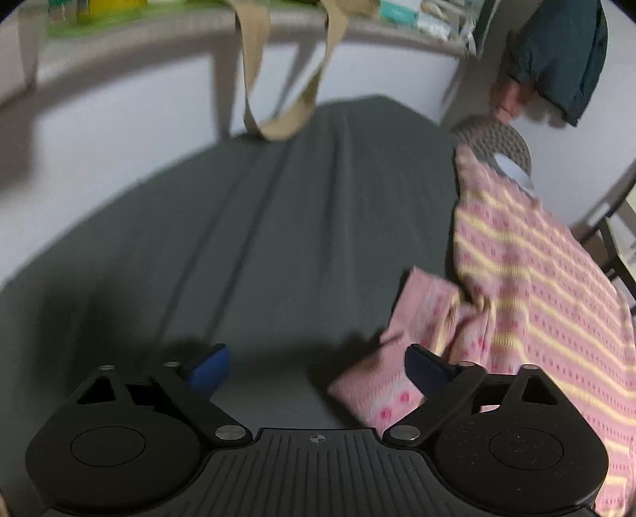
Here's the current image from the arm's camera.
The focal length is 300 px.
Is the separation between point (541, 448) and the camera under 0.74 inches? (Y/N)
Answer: N
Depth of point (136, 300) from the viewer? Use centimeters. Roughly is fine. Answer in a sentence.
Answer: Point (136, 300) sits 18 centimeters from the camera.
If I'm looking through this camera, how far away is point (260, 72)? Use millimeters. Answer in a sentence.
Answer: The z-distance from the camera to point (260, 72) is 276 millimeters.
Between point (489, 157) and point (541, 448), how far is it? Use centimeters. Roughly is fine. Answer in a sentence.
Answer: As the crow flies, point (541, 448) to point (489, 157) is 141 centimeters.
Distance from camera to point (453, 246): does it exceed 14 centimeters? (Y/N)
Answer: Y
